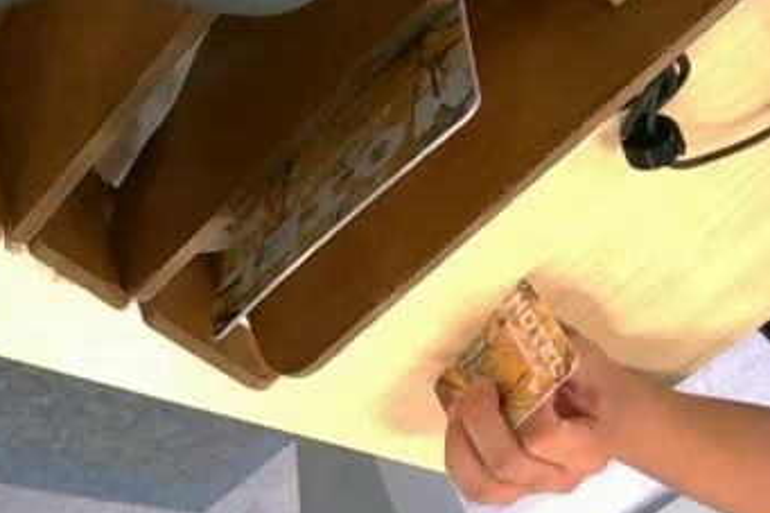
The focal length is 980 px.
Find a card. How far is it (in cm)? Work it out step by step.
Pixel: (518, 351)
Edge pixels: (477, 336), (548, 399)
Size in the image = √((548 − 477)² + (399 − 336)²) = 95 px
Actual size ≈ 4.6 cm
Depth = focal length × actual size ÷ size in the image = 980 × 4.6 ÷ 95 = 47.5 cm
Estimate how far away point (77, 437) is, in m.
1.858
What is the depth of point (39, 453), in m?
1.867
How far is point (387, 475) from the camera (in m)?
1.346
